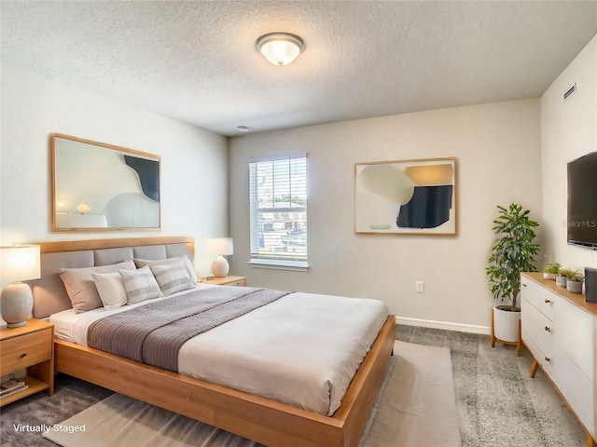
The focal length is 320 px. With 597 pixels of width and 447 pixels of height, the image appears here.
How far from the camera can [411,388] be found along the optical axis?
8.02 feet

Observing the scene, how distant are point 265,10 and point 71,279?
2.66m

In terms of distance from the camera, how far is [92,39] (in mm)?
2264

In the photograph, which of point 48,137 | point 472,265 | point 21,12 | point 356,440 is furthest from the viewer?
point 472,265

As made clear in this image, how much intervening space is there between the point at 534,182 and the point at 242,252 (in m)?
3.88

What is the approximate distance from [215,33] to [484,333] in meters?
3.97

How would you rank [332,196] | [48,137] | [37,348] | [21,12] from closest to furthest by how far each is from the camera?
[21,12], [37,348], [48,137], [332,196]

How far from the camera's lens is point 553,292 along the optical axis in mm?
2135

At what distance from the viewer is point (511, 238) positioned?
10.6 feet

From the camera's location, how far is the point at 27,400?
2342 millimetres

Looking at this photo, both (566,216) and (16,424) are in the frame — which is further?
(566,216)

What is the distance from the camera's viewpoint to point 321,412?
5.09 ft

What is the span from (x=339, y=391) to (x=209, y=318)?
1216 millimetres

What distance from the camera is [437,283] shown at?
3799 mm

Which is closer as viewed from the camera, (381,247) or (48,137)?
(48,137)

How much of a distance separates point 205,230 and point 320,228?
1.66m

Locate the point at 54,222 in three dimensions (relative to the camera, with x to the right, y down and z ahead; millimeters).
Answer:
(-2191, -13, 2842)

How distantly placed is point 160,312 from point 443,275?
10.1 ft

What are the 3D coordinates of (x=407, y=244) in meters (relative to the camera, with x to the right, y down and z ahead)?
(1.35, 0.26, 3.93)

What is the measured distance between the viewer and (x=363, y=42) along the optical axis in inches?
91.2

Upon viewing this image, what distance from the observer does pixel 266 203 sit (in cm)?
479

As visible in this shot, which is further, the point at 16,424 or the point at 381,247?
the point at 381,247

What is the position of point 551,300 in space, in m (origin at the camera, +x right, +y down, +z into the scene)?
(1.74, 0.53, 2.18)
